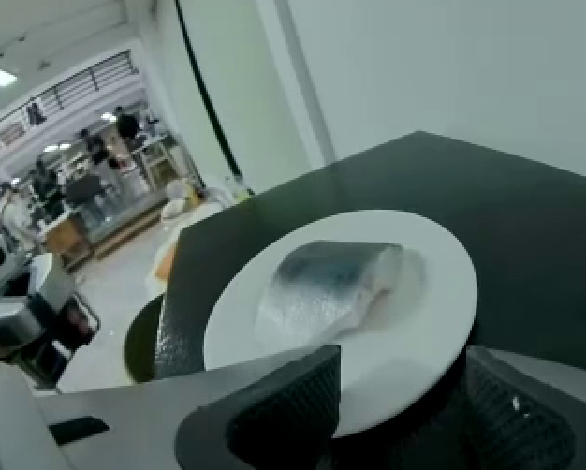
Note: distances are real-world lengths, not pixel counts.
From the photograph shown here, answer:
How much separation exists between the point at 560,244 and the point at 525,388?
12.7cm

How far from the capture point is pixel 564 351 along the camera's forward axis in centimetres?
8.1

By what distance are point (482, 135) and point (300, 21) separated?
47.3 centimetres

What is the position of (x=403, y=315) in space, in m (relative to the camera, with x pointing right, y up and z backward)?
(0.051, -0.040, -0.127)

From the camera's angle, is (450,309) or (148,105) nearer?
(450,309)

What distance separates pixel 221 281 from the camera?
0.237 metres

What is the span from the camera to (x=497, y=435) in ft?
0.200

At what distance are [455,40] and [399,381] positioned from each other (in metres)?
0.369

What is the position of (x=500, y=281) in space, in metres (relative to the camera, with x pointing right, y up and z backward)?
(0.110, -0.028, -0.125)

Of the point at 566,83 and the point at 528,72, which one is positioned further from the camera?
the point at 528,72

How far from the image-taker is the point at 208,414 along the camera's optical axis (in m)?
0.062

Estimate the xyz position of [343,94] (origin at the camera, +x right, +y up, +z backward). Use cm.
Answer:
(8.8, 28.5, -53.5)

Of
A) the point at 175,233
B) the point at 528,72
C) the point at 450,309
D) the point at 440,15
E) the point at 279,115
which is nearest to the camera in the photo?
the point at 450,309

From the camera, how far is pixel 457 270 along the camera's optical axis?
125mm

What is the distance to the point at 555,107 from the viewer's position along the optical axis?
19.0 centimetres

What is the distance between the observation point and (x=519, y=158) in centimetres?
21.0

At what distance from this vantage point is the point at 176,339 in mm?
200

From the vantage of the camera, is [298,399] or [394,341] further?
[394,341]

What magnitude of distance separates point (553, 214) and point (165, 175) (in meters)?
4.719

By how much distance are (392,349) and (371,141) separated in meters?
0.488

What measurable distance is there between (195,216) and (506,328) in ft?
8.397

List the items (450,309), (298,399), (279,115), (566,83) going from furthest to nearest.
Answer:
(279,115) → (566,83) → (450,309) → (298,399)

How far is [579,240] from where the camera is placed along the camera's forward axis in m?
0.113
